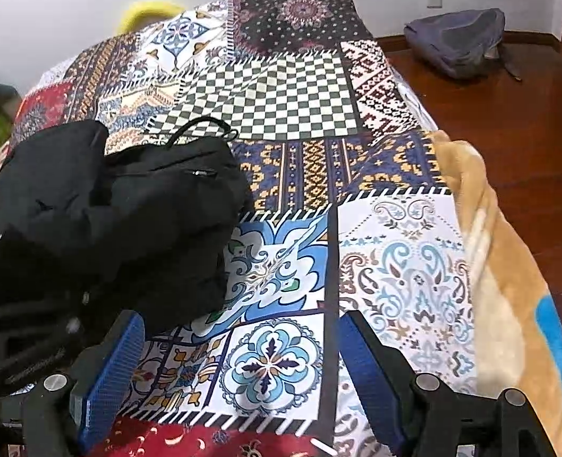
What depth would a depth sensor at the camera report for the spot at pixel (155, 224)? Around 212 mm.
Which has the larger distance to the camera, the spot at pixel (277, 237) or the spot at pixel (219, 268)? The spot at pixel (277, 237) is further away.
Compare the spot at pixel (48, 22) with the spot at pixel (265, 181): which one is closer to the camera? The spot at pixel (265, 181), I think.
